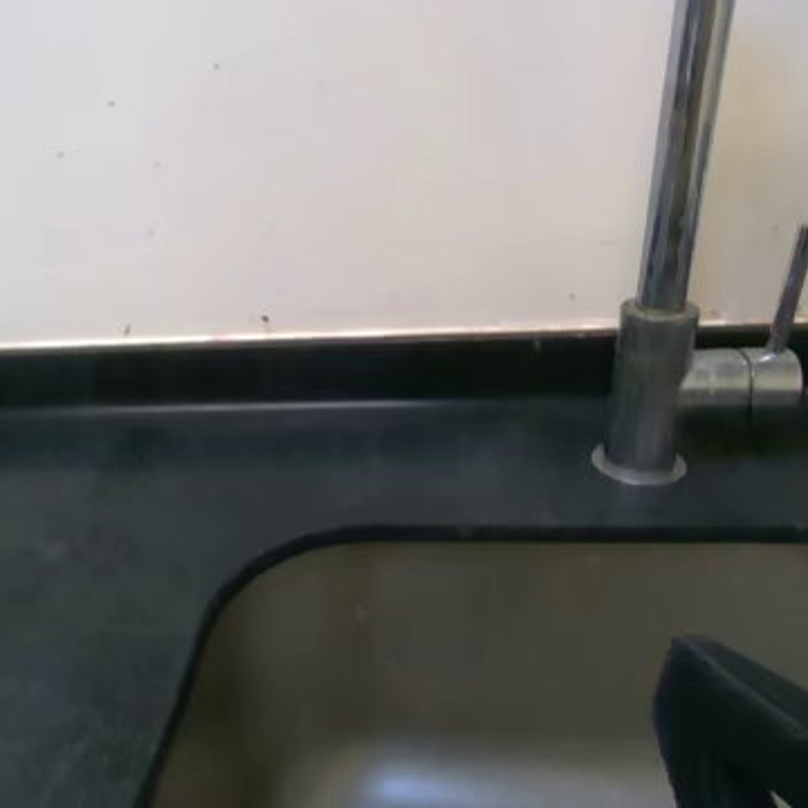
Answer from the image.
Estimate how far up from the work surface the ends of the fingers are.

16.4 cm

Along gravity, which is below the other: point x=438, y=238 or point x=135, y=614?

point x=135, y=614

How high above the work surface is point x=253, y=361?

3.2 cm

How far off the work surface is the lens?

23.9 cm

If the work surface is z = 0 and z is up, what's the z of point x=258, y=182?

14.6 cm

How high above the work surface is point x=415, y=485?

0.0 cm

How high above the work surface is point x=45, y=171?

16.2 cm

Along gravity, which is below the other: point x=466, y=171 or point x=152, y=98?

point x=466, y=171

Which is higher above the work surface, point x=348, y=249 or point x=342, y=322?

point x=348, y=249

